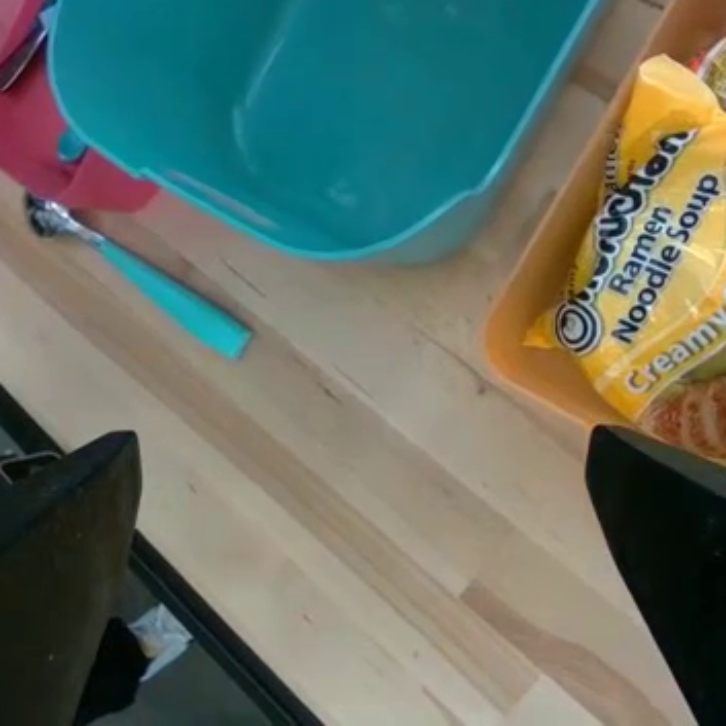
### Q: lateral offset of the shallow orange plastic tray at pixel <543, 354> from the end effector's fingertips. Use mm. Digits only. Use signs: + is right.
84

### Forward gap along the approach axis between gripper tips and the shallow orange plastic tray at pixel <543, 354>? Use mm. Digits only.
165

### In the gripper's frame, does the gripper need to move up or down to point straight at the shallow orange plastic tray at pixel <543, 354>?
down

